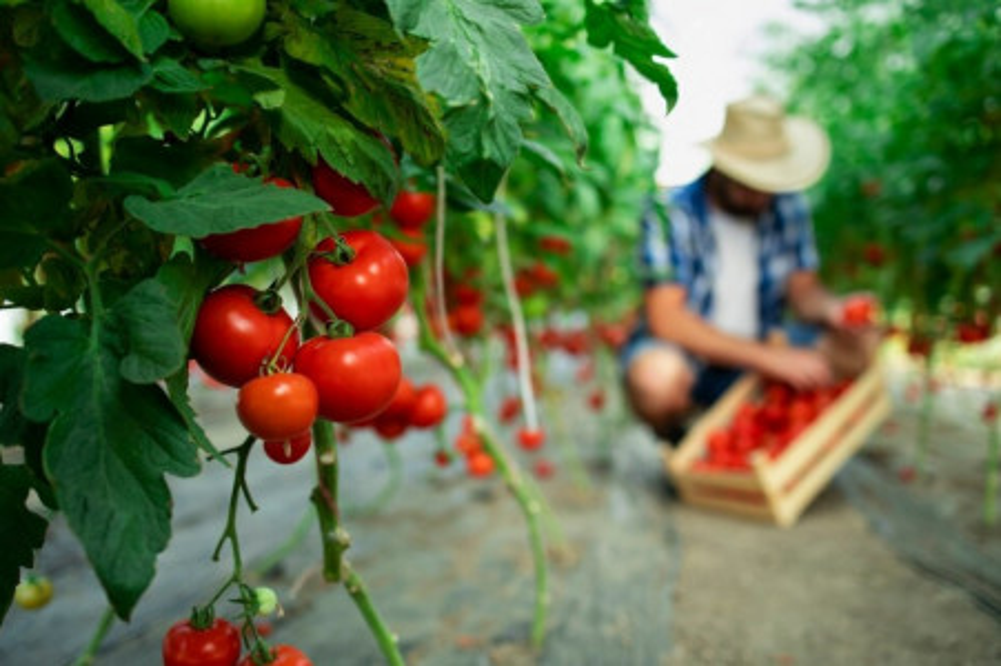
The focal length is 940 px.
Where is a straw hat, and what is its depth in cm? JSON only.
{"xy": [769, 147], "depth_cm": 244.4}
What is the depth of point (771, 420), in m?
2.29
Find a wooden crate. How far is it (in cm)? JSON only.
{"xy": [786, 469], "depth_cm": 202.4}
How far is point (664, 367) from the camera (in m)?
2.40
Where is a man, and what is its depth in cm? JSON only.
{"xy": [737, 276], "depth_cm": 258.9}
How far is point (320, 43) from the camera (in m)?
0.86
